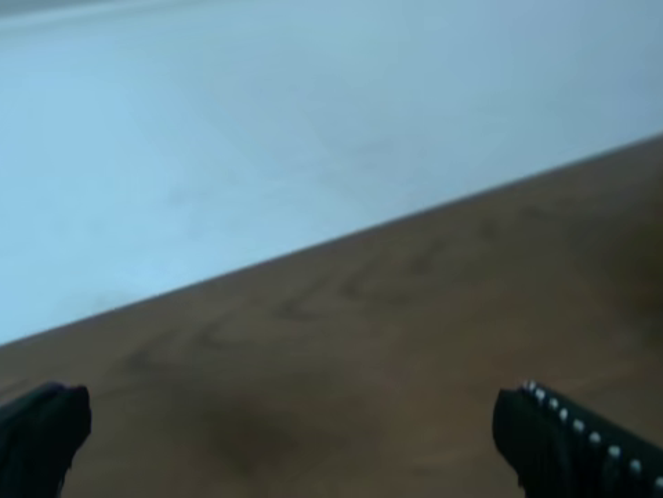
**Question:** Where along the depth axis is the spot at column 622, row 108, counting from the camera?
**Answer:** About 82.8 cm.

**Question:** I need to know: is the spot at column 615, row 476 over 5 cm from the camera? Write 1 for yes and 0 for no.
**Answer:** 1

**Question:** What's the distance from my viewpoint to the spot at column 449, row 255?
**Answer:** About 67.3 cm.

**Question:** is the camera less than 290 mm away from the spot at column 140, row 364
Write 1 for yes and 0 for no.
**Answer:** 0

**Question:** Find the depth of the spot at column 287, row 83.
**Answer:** About 51.5 cm.

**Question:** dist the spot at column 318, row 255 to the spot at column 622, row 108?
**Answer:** About 60.9 cm.

